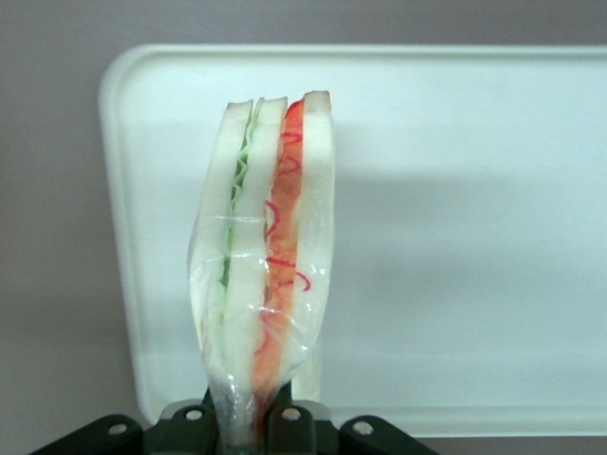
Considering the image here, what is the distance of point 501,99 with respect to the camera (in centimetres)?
26.0

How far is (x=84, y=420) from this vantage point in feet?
1.029

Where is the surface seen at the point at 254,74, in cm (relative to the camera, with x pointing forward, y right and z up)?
(25.0, -2.9, 8.8)

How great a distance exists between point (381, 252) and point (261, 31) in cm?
15.2

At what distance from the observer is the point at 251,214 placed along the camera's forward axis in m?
0.147

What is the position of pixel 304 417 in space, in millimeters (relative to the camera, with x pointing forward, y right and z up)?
(114, 0, -52)

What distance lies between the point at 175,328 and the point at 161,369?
0.035 meters

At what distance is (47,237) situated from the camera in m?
0.274

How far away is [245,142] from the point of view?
172 mm

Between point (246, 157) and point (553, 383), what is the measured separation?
29.1 cm

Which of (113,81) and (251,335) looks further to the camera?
(113,81)

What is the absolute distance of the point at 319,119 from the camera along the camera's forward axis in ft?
0.583

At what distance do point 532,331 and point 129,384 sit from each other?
0.292 m

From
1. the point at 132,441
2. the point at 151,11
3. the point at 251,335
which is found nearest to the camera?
the point at 132,441

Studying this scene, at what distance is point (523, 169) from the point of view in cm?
27.1

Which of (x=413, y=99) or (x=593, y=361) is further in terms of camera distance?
(x=593, y=361)

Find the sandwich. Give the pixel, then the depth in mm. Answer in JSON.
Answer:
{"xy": [264, 259], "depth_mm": 136}

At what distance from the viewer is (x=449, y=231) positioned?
0.280m
